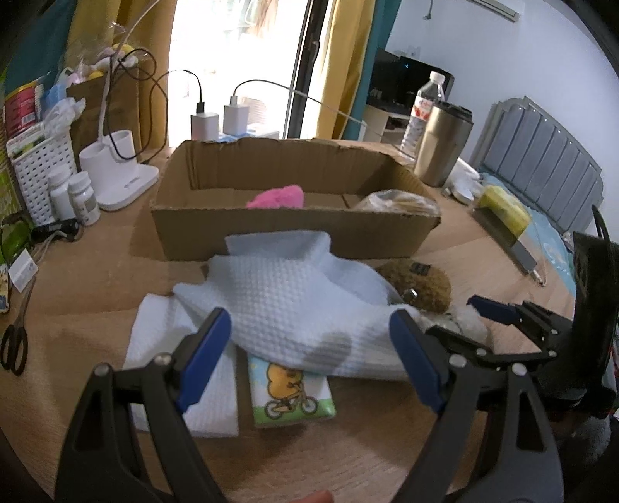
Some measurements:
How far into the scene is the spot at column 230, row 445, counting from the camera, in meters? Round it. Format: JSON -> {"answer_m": 0.10}
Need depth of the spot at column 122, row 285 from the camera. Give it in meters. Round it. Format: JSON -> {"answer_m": 0.16}
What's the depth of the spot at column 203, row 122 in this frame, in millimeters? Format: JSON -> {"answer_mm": 267}
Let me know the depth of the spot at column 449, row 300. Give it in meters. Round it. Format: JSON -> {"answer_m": 0.17}
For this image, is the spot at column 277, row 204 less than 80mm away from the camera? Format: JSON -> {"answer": false}
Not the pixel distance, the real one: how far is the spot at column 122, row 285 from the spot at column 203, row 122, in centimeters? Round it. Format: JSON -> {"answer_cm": 23}
